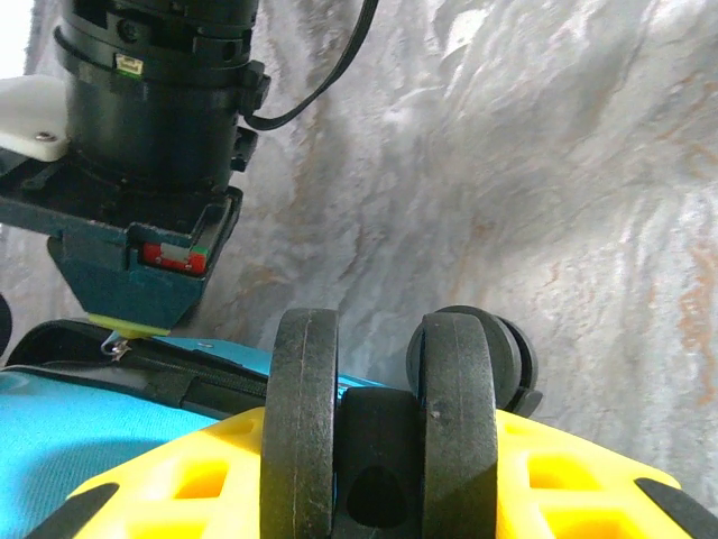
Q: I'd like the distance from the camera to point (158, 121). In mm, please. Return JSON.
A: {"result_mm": 139}
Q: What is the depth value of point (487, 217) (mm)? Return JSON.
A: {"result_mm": 263}
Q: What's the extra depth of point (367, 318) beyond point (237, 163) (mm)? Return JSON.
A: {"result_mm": 86}
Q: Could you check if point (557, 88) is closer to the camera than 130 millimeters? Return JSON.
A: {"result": false}
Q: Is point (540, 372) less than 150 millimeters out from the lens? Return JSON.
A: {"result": false}
